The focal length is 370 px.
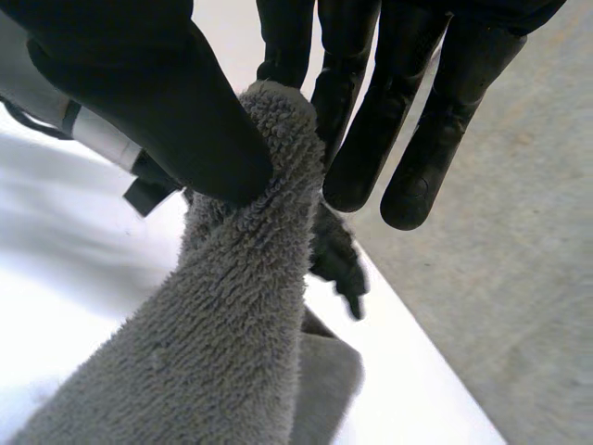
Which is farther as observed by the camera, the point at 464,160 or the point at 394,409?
the point at 464,160

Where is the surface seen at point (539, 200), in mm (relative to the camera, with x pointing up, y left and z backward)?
(34, -446, -655)

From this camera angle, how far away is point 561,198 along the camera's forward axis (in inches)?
24.81

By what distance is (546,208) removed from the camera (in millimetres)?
645

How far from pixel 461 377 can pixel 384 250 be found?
1.024 ft

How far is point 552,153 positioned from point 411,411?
51.4cm

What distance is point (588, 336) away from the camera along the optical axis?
0.567m

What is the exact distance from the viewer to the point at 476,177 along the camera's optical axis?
752 millimetres

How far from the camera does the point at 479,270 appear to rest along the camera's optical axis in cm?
70.9

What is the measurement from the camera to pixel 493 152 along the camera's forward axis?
0.736m

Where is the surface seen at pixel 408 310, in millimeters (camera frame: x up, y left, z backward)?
(-198, -252, -798)

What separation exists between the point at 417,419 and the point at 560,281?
0.336 meters

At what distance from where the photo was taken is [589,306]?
0.574 meters

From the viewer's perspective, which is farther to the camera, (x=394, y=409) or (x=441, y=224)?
(x=441, y=224)

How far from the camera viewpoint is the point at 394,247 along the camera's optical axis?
2.829 feet

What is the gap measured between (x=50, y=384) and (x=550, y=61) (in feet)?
2.966

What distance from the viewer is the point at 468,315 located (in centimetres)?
70.7

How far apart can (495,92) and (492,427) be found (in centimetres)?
64.7

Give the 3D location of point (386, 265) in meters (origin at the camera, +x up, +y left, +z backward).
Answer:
(-0.109, -0.222, -0.866)

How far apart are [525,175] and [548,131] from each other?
0.290ft
